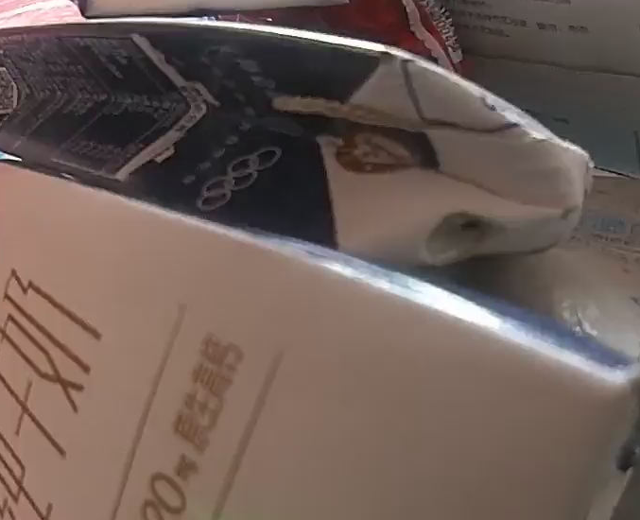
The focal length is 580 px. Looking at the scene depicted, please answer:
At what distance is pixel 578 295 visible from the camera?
71mm

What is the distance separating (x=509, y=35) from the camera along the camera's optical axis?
0.108 m

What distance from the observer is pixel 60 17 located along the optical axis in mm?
757

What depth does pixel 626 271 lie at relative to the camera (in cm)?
7.6

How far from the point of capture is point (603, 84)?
0.102 meters

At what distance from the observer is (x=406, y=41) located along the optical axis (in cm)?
10.6

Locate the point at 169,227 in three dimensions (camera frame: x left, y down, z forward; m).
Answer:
(0.018, -0.004, 0.067)

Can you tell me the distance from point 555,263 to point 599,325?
0.044ft

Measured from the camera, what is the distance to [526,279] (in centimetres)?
7.5

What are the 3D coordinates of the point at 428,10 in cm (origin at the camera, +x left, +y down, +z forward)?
(-2.0, -5.1, 10.8)

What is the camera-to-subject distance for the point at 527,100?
0.382 ft

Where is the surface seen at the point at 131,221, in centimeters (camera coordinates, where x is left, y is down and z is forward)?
(2.4, -0.6, 7.2)

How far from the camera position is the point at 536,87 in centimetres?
11.3
